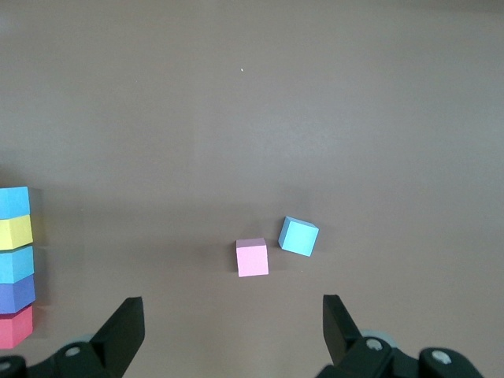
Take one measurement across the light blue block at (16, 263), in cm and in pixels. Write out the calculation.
Real span ≈ 6.4 cm
Endpoints: (16, 249), (16, 281)
Span in pixels = 281 − 249 = 32 px
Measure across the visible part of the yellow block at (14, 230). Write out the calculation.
Real span ≈ 5.8 cm
Endpoints: (13, 218), (16, 247)
Span in pixels = √((16 − 13)² + (247 − 218)²) = 29 px
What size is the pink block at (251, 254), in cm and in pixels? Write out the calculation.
Real span ≈ 7.3 cm
Endpoints: (250, 239), (253, 275)
Span in pixels = √((253 − 250)² + (275 − 239)²) = 36 px
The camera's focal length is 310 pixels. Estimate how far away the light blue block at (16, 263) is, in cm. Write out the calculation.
Depth = focal length × real span ÷ span in pixels = 310 × 6.4 ÷ 32 = 62.0 cm
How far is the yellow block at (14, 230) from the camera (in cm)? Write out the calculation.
Depth = focal length × real span ÷ span in pixels = 310 × 5.8 ÷ 29 = 62.0 cm
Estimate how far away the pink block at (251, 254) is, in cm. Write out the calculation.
Depth = focal length × real span ÷ span in pixels = 310 × 7.3 ÷ 36 = 62.9 cm
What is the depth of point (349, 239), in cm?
67.1
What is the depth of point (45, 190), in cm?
64.0
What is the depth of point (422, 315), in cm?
69.1
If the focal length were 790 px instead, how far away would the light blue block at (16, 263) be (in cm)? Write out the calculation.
Depth = focal length × real span ÷ span in pixels = 790 × 6.4 ÷ 32 = 158.0 cm
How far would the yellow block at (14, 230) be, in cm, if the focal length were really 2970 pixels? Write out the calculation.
Depth = focal length × real span ÷ span in pixels = 2970 × 5.8 ÷ 29 = 594.0 cm
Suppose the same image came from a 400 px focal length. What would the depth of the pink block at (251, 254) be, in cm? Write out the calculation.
Depth = focal length × real span ÷ span in pixels = 400 × 7.3 ÷ 36 = 81.1 cm
